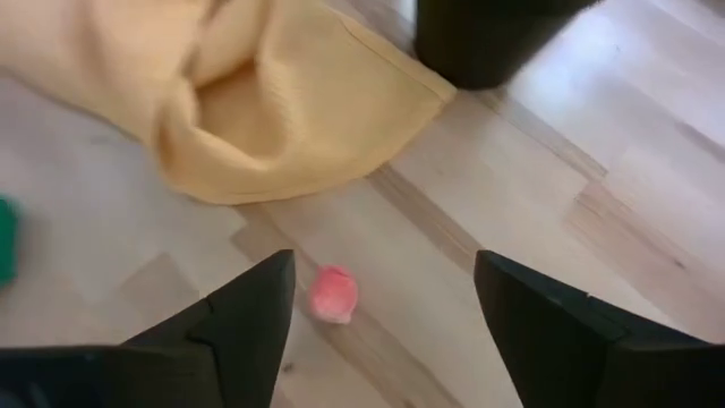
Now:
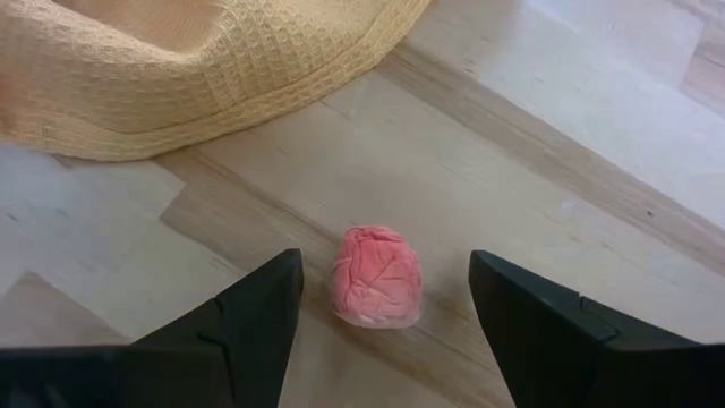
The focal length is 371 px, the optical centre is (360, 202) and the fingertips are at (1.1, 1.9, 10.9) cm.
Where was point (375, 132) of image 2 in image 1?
[356, 213]
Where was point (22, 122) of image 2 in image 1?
[181, 180]
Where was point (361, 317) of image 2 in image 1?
[320, 313]
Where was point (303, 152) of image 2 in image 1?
[313, 217]
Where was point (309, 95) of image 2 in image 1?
[323, 187]
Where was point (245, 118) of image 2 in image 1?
[284, 195]
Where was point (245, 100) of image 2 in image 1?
[286, 186]
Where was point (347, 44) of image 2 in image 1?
[346, 165]
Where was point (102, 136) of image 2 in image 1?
[214, 192]
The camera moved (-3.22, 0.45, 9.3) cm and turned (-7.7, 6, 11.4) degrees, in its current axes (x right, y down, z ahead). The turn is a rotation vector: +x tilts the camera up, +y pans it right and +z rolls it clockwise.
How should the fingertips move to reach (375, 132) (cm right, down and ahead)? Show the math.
In image 1: (356, 213)
Lens distortion: small
Corrected for the turn = (356, 213) rotated by (7.7, -6, -11.4) degrees = (314, 168)
Parallax in x = 314 - 375 = -61 px
Pixels from centre = 314 - 360 = -46 px
Depth = (focal length × move right - pixels from centre × move ahead) / parallax = (371 × (-3.22) - (-46) × 9.3) / (-61) = (-1194.62 - (-427.8)) / (-61) = -766.82 / (-61) = 12.6 cm
Right of the camera = (x - centre x) × depth / focal length = (375 - 360) × 12.6 / 371 = 0.5 cm
Down from the camera = (y - centre y) × depth / focal length = (132 - 202) × 12.6 / 371 = -2.4 cm
From the fingertips = (right, down, depth) - fingertips = (0.5, -2.4, 12.6) - (1.1, 1.9, 10.9) = (-0.6, -4.3, 1.7) cm
If I closed now, would that point be between the fingertips? no
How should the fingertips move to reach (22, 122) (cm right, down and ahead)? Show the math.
In image 1: (181, 180)
Lens distortion: small
Corrected for the turn = (181, 180) rotated by (7.7, -6, -11.4) degrees = (122, 169)
Parallax in x = 122 - 22 = 100 px
Pixels from centre = 122 - 360 = -238 px
Depth = (focal length × move right - pixels from centre × move ahead) / parallax = (371 × (-3.22) - (-238) × 9.3) / 100 = (-1194.62 - (-2213.4)) / 100 = 1018.78 / 100 = 10.2 cm
Right of the camera = (x - centre x) × depth / focal length = (22 - 360) × 10.2 / 371 = -9.3 cm
Down from the camera = (y - centre y) × depth / focal length = (122 - 202) × 10.2 / 371 = -2.2 cm
From the fingertips = (right, down, depth) - fingertips = (-9.3, -2.2, 10.2) - (1.1, 1.9, 10.9) = (-10.4, -4.1, -0.7) cm
If I closed now, would that point be between the fingertips? no
